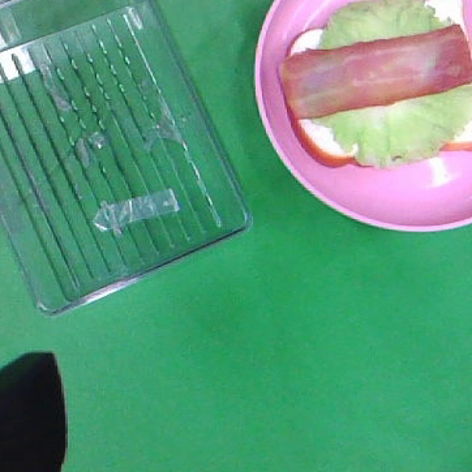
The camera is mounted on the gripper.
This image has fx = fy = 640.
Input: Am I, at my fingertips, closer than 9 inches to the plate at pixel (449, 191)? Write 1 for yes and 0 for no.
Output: 0
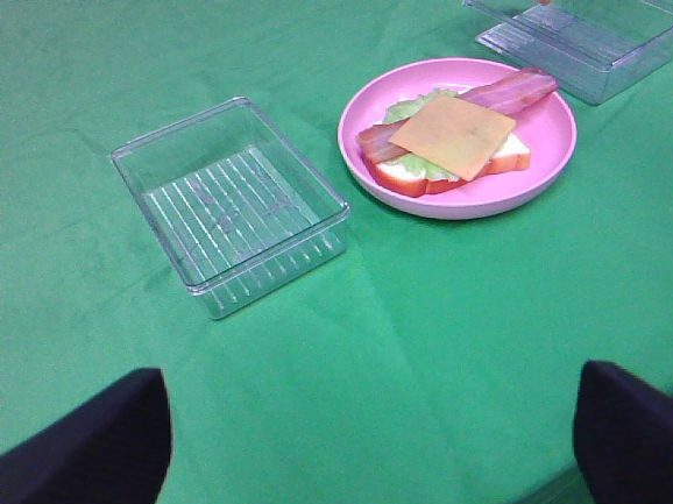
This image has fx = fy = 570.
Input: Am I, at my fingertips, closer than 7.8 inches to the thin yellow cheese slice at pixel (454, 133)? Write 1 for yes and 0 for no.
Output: 0
